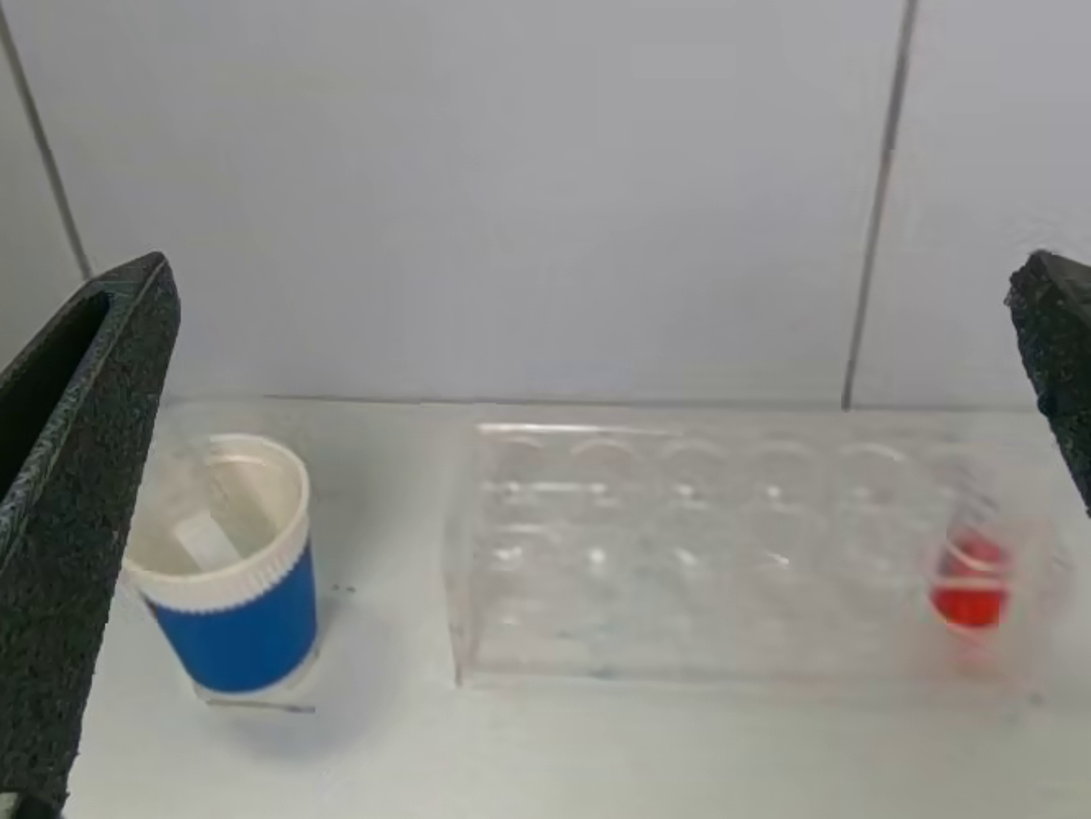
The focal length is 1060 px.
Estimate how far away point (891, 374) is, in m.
0.563
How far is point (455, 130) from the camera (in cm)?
50.6
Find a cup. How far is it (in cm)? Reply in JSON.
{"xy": [230, 594], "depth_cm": 40.6}
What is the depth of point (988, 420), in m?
0.566
